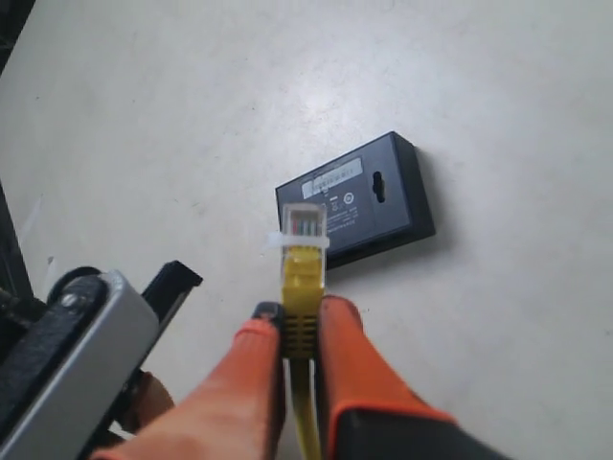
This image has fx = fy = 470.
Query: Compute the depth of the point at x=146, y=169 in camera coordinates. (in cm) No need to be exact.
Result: ~44 centimeters
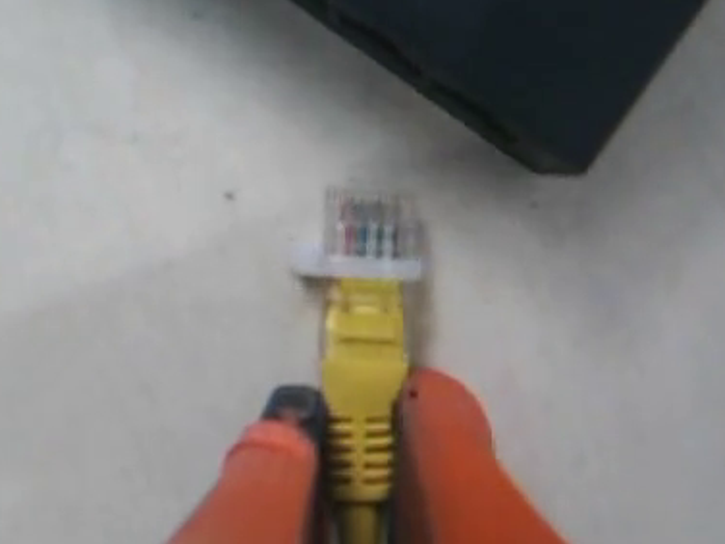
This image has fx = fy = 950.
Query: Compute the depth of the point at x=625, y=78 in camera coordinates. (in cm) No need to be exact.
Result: ~10 centimeters
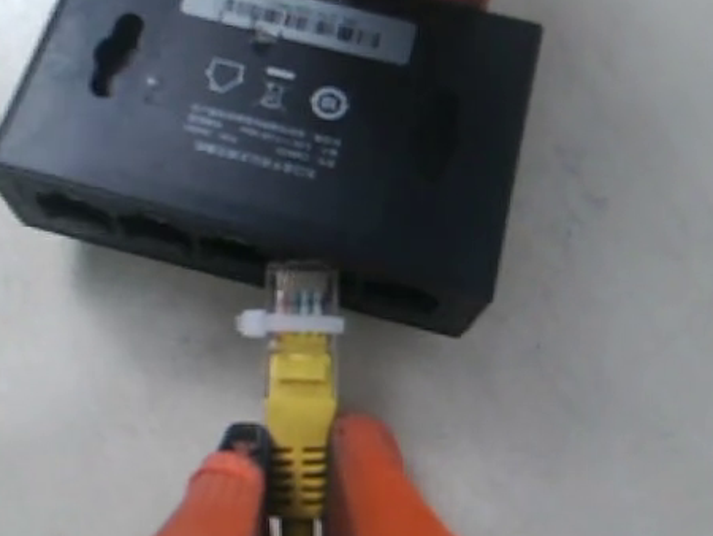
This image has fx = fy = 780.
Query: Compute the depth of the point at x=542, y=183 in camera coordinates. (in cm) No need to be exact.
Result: ~16 centimeters
